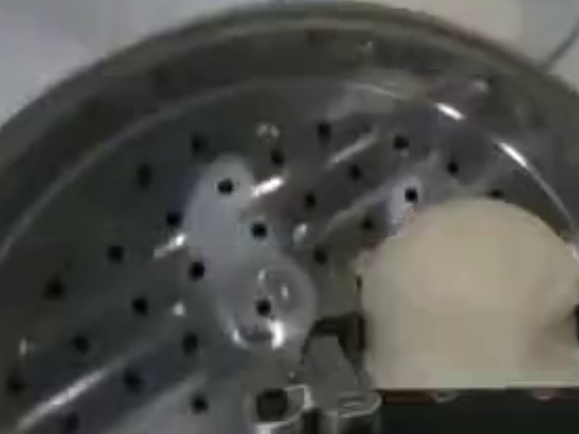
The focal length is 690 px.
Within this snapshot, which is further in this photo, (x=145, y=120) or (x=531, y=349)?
(x=145, y=120)

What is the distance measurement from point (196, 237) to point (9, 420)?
9.1cm

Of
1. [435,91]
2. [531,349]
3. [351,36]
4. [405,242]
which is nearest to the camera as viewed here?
[531,349]

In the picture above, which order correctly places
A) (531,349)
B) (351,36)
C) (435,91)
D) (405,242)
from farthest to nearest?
(435,91) → (351,36) → (405,242) → (531,349)

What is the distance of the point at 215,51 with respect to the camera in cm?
24.7

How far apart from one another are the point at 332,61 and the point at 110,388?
0.15 metres

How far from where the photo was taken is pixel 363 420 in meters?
0.13

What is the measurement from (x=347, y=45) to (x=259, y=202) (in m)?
0.08

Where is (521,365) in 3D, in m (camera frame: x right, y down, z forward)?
(0.060, 0.039, 0.174)

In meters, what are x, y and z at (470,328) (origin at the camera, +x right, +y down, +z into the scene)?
(0.048, 0.030, 0.179)

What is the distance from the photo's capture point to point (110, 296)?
29.2 centimetres

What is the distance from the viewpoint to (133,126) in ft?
0.96

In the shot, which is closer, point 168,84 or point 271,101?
point 168,84

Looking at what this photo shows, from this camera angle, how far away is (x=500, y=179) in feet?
0.98

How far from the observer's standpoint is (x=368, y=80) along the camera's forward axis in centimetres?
29.5

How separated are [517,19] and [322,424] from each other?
207 mm

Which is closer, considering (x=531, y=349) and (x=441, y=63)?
(x=531, y=349)

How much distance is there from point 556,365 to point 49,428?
0.19m

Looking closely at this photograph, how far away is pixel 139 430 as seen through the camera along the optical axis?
28.7 cm

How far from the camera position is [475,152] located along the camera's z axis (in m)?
0.30

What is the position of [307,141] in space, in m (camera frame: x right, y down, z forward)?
(0.009, -0.033, 0.307)

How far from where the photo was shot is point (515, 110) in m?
0.26

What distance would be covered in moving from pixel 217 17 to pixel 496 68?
0.328ft
